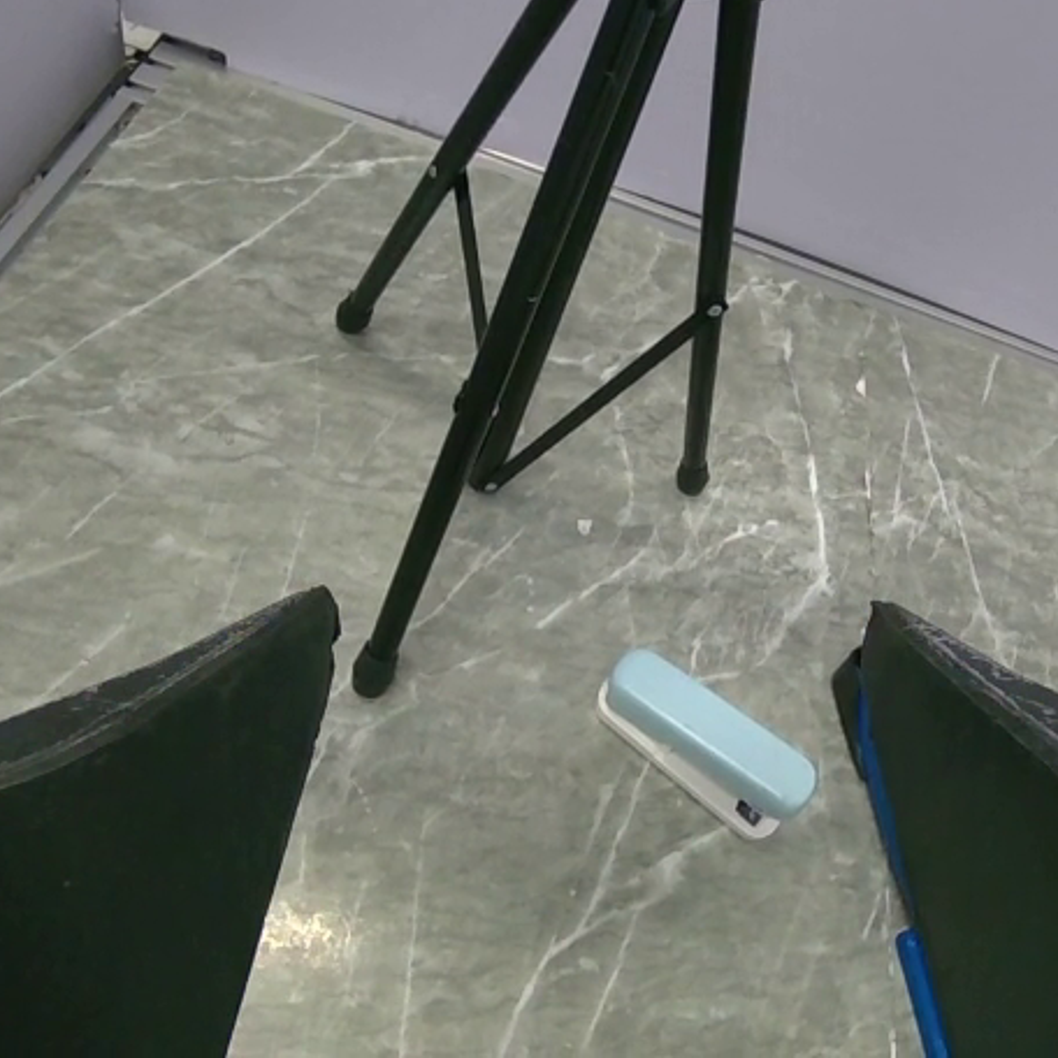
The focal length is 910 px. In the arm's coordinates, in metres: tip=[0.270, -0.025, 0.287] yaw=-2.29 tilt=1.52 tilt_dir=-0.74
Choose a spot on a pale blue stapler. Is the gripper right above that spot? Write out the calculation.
Pale blue stapler: pixel (757, 780)
Where the gripper would land: (383, 934)
Gap right in the image ~ 0.145 m
Gap up in the image ~ 0.065 m
Image right, in the arm's axes = (cos(yaw), sin(yaw)) = (cos(-2.29), sin(-2.29)) = (-0.659, -0.752)
Image up, in the arm's axes = (-sin(yaw), cos(yaw)) = (0.752, -0.659)
Move = gap right * image right + gap up * image up = 0.145 * (-0.659, -0.752) + 0.065 * (0.752, -0.659) = (-0.047, -0.152) m
Goal = tip + move = (0.270, -0.025) + (-0.047, -0.152) = (0.223, -0.177) m
Length of the move = sqrt((-0.047)**2 + (-0.152)**2) = 0.159 m
Lined up (within 0.02 m)? 0.159 >= 0.02, so no
